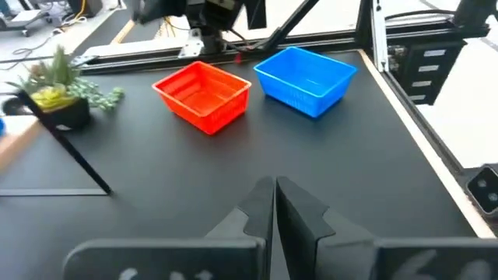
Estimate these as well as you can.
As the camera sees it, how much left or right, up or down, and forward or back does the red perforated plastic basket @ <205, 93> need to travel to get to the blue basket @ <305, 78>?
Right 20.8 centimetres; up 3.2 centimetres; forward 0.3 centimetres
With the gripper camera view in mind, would the blue basket @ <305, 78> be narrower than 40 centimetres?
Yep
